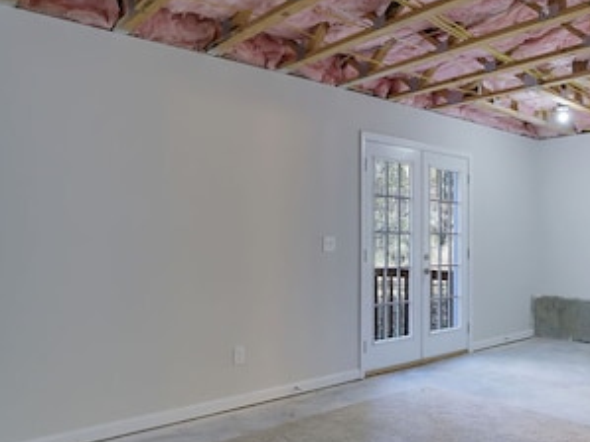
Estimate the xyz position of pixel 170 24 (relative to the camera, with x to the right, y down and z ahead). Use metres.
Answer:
(-0.82, -1.32, 3.87)

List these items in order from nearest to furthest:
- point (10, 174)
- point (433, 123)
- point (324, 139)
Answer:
point (10, 174) < point (324, 139) < point (433, 123)

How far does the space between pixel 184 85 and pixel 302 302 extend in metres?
1.93

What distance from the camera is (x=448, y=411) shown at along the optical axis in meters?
3.93

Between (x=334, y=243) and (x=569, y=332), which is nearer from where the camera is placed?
(x=334, y=243)

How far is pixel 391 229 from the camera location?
5.29m

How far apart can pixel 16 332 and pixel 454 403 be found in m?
3.05

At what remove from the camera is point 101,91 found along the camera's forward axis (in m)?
3.70

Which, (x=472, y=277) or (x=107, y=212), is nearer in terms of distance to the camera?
(x=107, y=212)

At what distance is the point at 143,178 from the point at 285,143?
4.08 ft

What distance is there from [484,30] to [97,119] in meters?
2.69

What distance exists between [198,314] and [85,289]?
2.60ft

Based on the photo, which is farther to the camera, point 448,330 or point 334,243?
point 448,330

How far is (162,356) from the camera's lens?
3853 millimetres

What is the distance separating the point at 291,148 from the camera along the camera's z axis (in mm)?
4589

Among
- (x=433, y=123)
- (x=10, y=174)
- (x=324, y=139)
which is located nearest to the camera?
(x=10, y=174)

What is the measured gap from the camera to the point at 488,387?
4.53 meters

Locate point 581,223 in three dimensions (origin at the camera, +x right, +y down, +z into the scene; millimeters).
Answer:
(3620, 43, 6603)

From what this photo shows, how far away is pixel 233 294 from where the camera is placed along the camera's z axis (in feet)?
13.8

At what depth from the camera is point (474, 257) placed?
6.08m

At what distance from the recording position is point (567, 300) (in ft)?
21.6

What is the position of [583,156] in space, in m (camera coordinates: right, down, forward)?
(3.63, -0.80, 6.60)

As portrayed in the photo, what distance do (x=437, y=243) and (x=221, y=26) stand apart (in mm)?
3140
